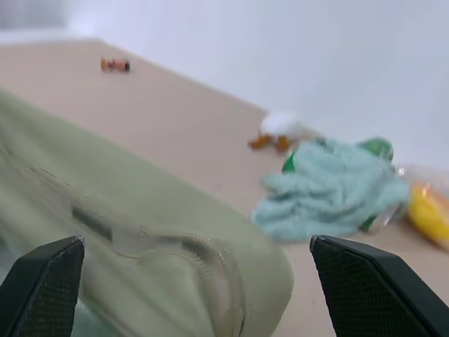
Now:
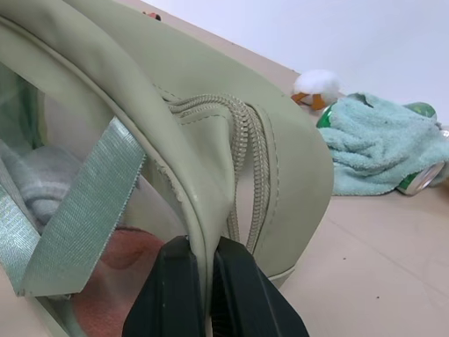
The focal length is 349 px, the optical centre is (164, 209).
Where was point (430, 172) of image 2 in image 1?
[389, 212]
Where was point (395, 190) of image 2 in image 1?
[359, 230]
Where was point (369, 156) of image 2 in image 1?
[331, 202]
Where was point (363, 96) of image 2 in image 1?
[323, 142]
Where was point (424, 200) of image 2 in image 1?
[387, 237]
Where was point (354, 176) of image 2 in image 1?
[320, 220]
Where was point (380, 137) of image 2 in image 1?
[340, 184]
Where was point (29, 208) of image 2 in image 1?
hidden
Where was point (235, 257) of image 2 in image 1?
on the gripper
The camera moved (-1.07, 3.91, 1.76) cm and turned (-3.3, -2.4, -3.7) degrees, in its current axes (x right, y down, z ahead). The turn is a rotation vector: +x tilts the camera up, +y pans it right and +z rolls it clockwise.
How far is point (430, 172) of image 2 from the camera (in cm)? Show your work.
In image 1: (389, 212)
Lens distortion: too large to triangulate
Depth: about 40.5 cm
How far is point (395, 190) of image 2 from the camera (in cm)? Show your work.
In image 1: (359, 230)
Lens distortion: small
Without the rotation = (359, 230) rotated by (3.3, 2.4, 3.7) degrees = (377, 223)
Shift in y = 223 - 190 = 33 px
Pixels from centre = 223 - 209 = 14 px
Depth = (focal length * move down - pixels from centre * move ahead) / shift = (349 * 3.91 - 14 * 1.76) / 33 = (1364.59 - 24.64) / 33 = 1339.95 / 33 = 40.6 cm
